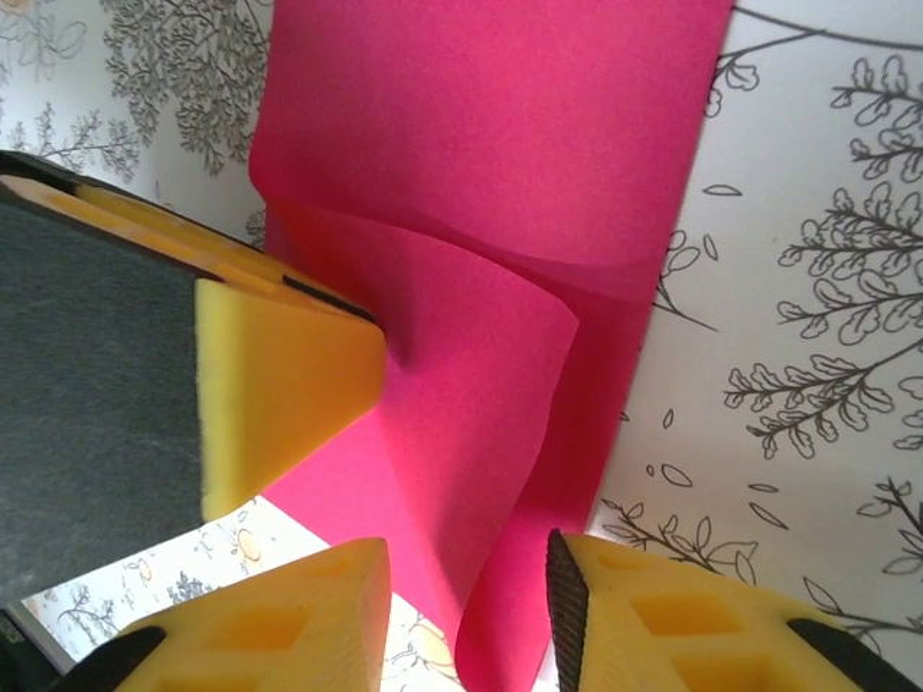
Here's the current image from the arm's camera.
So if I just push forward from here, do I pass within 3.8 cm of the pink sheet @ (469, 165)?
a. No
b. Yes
a.
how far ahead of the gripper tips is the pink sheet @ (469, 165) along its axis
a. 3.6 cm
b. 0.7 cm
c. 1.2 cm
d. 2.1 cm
a.
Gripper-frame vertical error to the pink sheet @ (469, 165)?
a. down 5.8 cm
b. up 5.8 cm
b.
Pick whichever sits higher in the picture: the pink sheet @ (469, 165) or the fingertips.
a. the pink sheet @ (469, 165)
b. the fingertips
a.
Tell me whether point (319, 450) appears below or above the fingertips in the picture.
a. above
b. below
a.
